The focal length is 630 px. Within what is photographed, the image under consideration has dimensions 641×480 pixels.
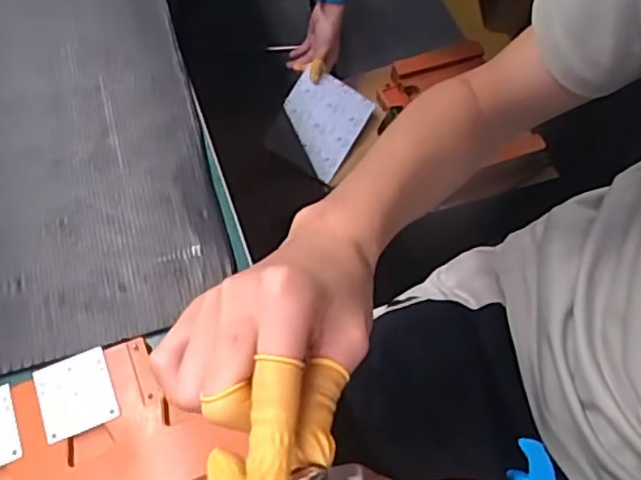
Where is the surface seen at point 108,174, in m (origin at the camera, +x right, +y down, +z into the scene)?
(-0.165, -0.051, 0.493)

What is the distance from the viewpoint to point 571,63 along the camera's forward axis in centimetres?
39.6

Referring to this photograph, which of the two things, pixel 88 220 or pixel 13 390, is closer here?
pixel 13 390

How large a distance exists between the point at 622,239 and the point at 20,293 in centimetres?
47.3

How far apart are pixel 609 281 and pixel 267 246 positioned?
25.94 inches

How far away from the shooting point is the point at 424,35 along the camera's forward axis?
1425 millimetres

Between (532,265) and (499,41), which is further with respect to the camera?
(499,41)

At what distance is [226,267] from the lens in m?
0.463

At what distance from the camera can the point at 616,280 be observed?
20.31 inches

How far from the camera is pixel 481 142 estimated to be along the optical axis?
18.21 inches

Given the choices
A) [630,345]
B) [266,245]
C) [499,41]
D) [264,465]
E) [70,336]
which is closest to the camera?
[264,465]

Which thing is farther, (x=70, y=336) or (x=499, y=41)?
(x=499, y=41)

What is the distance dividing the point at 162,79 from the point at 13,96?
0.134m

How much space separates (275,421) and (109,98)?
0.366 metres

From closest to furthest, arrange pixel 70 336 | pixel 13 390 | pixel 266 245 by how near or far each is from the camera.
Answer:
pixel 13 390, pixel 70 336, pixel 266 245

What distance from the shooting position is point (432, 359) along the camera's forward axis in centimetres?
58.4

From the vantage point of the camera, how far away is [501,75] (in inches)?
17.76

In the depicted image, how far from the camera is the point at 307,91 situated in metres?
1.120

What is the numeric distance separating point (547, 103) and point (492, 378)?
0.836 feet

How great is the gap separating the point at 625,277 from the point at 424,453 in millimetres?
231

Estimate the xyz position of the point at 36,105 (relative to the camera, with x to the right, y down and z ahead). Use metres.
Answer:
(-0.241, -0.115, 0.538)

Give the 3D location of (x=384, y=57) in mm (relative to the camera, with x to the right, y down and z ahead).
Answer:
(144, -413, 1425)

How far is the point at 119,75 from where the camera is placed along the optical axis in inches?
20.61
